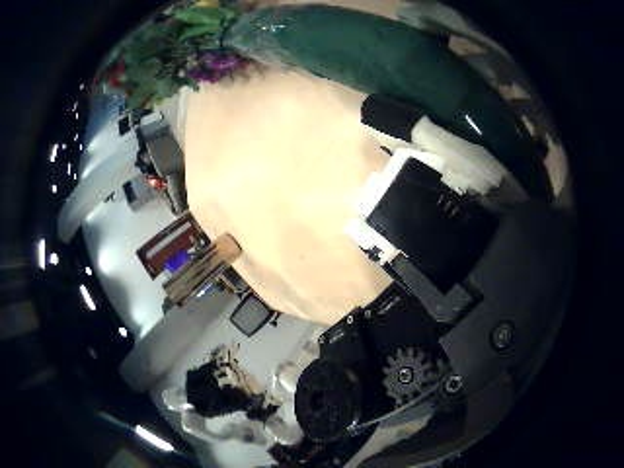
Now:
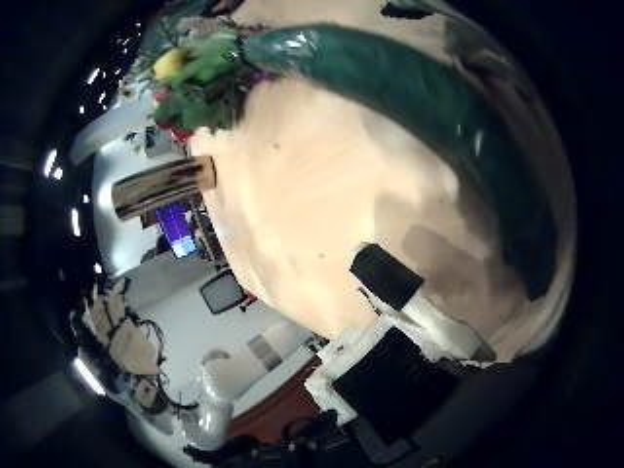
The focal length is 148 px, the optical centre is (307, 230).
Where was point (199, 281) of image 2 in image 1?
[227, 312]
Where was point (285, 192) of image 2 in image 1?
[313, 275]
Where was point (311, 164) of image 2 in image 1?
[326, 269]
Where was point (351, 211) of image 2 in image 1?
[349, 287]
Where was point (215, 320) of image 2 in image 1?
[252, 341]
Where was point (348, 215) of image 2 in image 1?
[348, 287]
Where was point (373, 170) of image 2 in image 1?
[355, 277]
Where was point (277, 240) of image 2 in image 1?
[311, 291]
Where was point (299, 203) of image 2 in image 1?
[322, 280]
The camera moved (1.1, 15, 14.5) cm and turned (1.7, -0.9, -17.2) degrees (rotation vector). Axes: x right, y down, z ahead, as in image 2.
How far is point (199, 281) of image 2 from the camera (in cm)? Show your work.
In image 1: (227, 312)
Lens distortion: too large to triangulate
Depth by eye: about 189.9 cm
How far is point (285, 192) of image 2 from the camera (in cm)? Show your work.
In image 1: (313, 275)
Lens distortion: small
Without the rotation = (313, 275) rotated by (-1.7, 0.9, 17.2) degrees = (301, 280)
Shift in y = 280 - 192 = 88 px
Pixels from centre = 280 - 230 = 50 px
Depth = (focal length * move down - pixels from centre * move ahead) / shift = (148 * 15 - 50 * 14.5) / 88 = (2220 - 725) / 88 = 1495 / 88 = 17.0 cm
